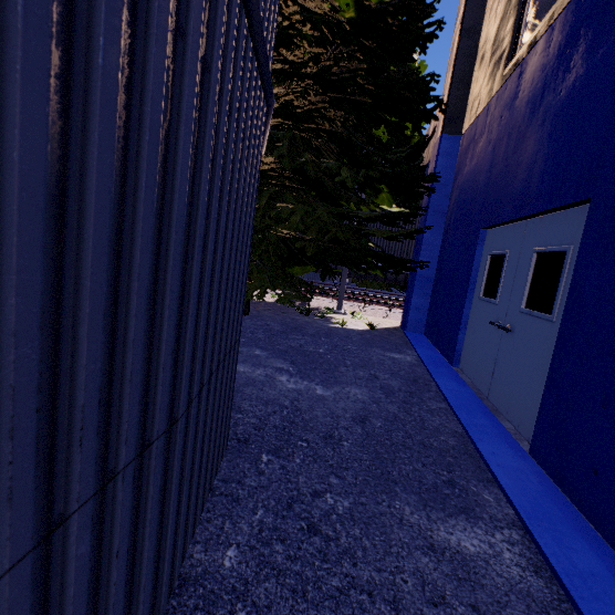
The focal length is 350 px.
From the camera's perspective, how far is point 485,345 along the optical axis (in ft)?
18.0

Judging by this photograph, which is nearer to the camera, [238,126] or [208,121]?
[208,121]

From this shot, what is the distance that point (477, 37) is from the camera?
8489mm

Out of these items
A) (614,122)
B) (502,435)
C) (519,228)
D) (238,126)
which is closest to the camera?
(238,126)

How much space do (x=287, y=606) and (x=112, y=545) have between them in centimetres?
110

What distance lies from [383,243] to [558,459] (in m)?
14.0

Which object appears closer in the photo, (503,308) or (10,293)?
(10,293)

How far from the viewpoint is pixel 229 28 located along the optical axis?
1361 millimetres

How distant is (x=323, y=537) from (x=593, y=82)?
4691 millimetres

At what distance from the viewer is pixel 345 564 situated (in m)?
2.04

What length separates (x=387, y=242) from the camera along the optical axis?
1645cm

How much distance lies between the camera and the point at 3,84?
0.55 metres

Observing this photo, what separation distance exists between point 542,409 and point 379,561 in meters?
2.37

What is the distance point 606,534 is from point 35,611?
129 inches

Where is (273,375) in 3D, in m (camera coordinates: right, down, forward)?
(-0.48, 0.94, 4.88)

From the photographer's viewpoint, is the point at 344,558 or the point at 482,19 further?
the point at 482,19

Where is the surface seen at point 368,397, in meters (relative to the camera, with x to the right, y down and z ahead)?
(0.78, 1.16, 4.61)

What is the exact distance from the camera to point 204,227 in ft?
4.57

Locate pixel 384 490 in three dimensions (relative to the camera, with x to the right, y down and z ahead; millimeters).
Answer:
(584, 1406, 2765)

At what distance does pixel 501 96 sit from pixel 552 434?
18.9 feet

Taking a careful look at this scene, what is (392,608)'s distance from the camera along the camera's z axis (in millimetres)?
1825

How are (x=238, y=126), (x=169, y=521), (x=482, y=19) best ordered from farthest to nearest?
(x=482, y=19)
(x=238, y=126)
(x=169, y=521)

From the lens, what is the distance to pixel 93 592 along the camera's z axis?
40.3 inches
